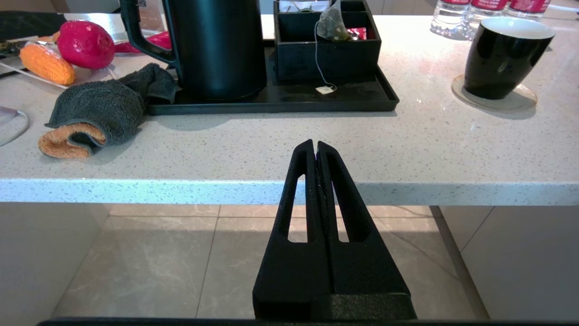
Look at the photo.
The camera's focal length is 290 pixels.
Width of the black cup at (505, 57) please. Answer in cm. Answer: 8.7
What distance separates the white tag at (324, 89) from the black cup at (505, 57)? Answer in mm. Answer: 255
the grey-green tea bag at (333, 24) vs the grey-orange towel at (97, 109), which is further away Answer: grey-green tea bag
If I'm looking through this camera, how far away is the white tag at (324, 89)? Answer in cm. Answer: 46.0
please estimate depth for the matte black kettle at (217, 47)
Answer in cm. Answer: 38.5
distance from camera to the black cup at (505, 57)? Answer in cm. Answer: 40.3
